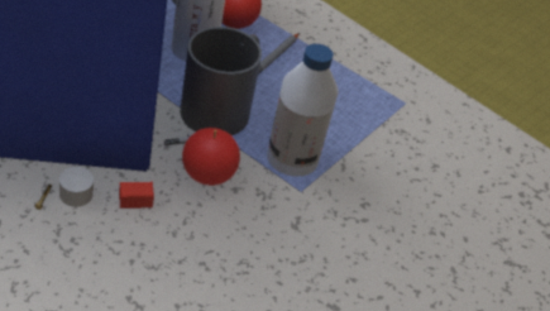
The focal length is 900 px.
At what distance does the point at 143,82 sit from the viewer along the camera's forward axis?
90.7 cm

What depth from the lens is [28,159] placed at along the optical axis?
980 mm

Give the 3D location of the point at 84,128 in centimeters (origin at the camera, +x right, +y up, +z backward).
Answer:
(-20.3, 2.8, -94.9)

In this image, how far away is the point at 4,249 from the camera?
89.3cm

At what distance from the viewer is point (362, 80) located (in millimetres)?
1176

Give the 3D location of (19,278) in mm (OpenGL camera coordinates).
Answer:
(-250, -121, -873)

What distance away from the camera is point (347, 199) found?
1.025 meters

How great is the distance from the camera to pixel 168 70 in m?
1.128

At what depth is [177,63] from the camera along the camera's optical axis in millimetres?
1139

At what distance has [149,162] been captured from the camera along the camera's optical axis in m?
0.994

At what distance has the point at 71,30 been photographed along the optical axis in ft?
2.810
